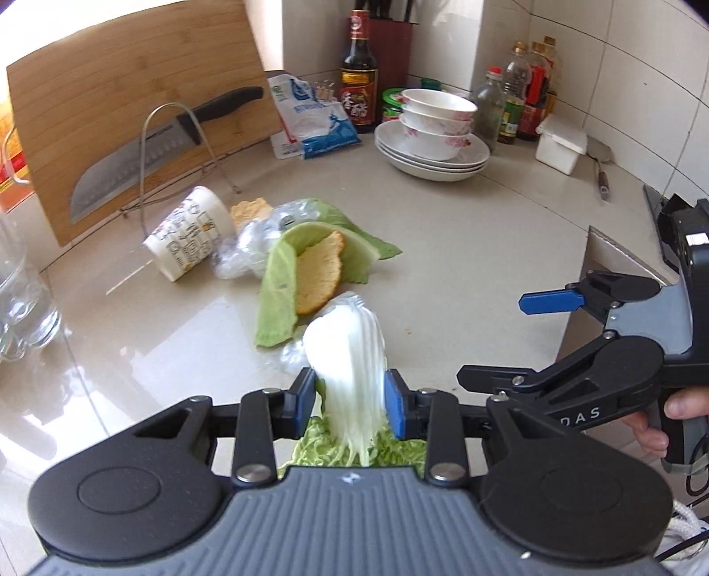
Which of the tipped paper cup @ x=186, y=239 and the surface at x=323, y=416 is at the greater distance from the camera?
tipped paper cup @ x=186, y=239
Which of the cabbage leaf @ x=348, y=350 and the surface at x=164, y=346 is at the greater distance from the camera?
surface at x=164, y=346
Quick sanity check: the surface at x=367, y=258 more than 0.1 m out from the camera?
Yes
